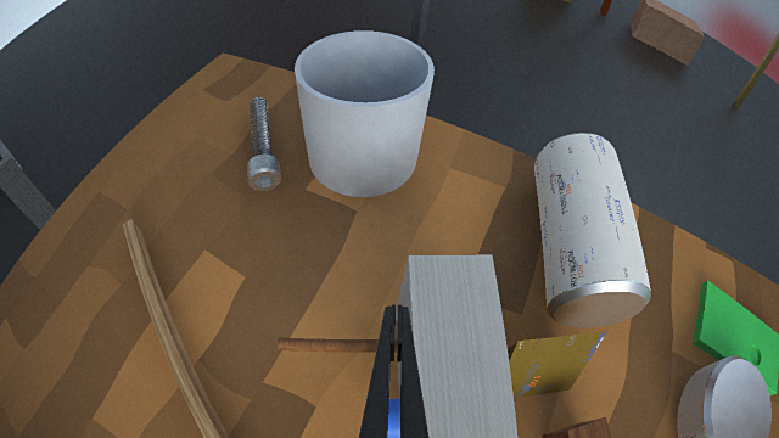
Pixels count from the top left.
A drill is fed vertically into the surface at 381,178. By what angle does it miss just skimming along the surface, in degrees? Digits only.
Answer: 1
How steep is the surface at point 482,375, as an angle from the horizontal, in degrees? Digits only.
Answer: 0
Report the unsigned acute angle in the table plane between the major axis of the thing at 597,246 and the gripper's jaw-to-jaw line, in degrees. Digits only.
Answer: 83
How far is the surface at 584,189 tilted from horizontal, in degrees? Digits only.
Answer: 30
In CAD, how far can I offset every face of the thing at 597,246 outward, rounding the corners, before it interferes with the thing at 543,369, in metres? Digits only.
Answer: 0.019
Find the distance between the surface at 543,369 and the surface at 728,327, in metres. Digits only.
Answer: 0.195
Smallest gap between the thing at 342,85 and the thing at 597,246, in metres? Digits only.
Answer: 0.087
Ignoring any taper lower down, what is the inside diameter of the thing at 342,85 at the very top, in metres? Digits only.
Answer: 0.082
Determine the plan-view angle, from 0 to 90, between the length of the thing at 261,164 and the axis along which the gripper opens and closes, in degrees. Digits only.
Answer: 73
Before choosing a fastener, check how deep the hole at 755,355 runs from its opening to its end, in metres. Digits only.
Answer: 0.004
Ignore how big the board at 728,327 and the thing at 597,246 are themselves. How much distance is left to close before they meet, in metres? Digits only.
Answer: 0.083
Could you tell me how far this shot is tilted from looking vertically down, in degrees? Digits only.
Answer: 34
